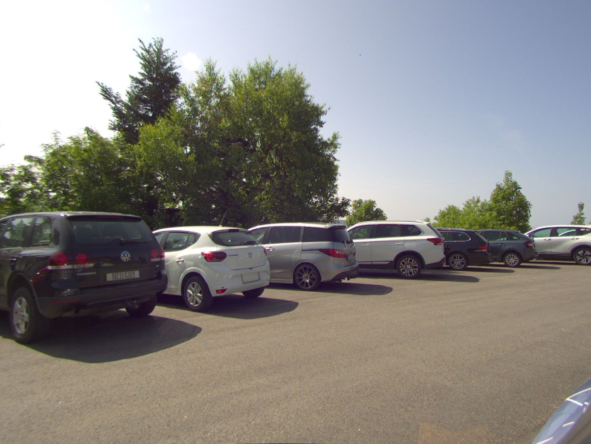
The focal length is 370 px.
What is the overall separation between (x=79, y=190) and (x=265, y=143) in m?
8.70

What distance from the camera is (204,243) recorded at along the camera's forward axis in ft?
21.7

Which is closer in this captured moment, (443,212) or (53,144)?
(53,144)

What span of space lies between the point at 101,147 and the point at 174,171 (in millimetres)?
2264

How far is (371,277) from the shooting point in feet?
36.0

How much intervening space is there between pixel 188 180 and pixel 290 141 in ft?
14.0

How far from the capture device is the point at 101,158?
11522mm

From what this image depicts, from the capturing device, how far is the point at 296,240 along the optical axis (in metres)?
9.05

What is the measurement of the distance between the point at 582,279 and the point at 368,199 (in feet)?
58.6

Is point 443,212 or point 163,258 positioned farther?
point 443,212

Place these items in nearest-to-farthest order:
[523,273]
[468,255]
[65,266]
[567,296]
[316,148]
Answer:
1. [65,266]
2. [567,296]
3. [523,273]
4. [468,255]
5. [316,148]

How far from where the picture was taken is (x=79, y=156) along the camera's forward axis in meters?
11.6

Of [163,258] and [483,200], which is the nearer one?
[163,258]

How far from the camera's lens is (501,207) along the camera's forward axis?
2343 centimetres

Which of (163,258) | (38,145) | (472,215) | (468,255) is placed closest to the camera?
(163,258)

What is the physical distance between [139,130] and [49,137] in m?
2.67

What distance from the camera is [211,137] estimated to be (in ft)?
49.1

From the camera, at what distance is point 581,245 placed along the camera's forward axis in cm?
1562

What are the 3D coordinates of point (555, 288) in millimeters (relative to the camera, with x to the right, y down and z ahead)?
(6201, 1530, 8978)

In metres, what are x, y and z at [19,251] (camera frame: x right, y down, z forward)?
(-3.90, 0.40, 5.05)

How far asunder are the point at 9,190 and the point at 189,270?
878 cm

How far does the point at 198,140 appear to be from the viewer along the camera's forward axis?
569 inches

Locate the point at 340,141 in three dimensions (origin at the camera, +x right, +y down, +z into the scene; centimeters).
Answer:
(205, -358, 1710)
